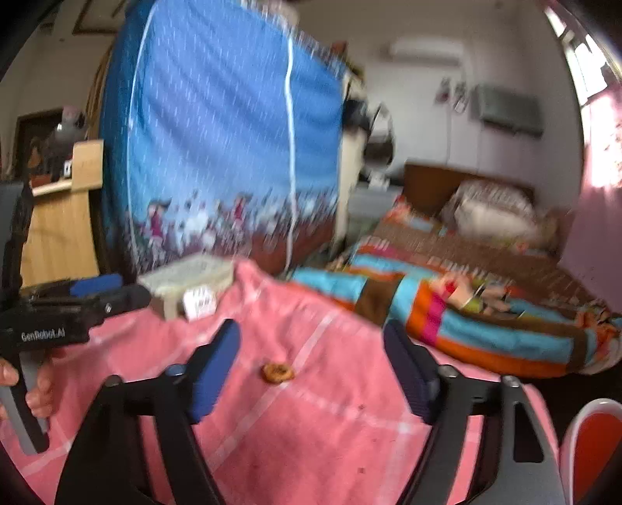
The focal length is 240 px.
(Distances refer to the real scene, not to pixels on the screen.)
Q: Quick check: how far is the spot at (341,361) from the spot at (448,318)?
A: 35.6 centimeters
Q: Quick check: how far is the spot at (236,398) from the spot at (371,223)?
A: 200.2 centimeters
Q: Quick check: how far is the spot at (254,169) from the spot at (296,413)?
A: 91.8 centimeters
Q: what depth is the spot at (296,413) at
A: 15.0 centimeters
Q: Estimate how far from the lens the spot at (448,318) is.
A: 43.6 centimeters
